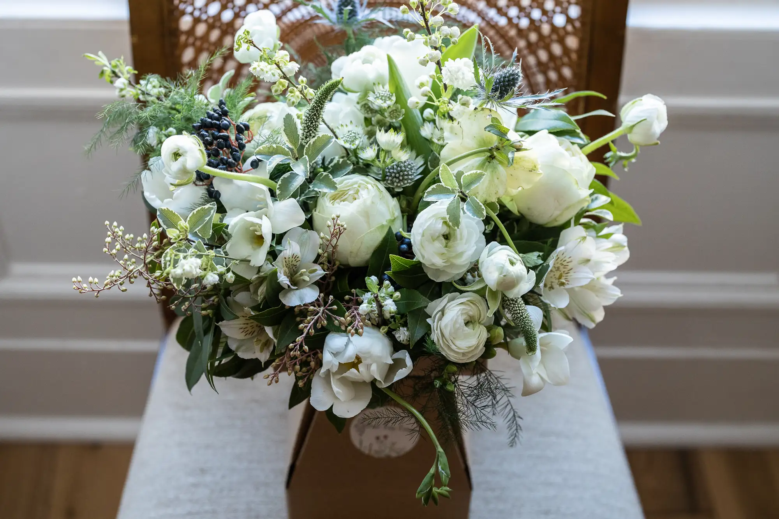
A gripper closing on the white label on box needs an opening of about 5.7 cm.
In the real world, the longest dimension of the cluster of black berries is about 7.0 cm.
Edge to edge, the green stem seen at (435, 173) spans 0.4 cm.
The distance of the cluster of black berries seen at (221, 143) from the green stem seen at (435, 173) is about 15.2 cm.
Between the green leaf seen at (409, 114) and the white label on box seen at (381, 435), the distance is 26.6 cm.
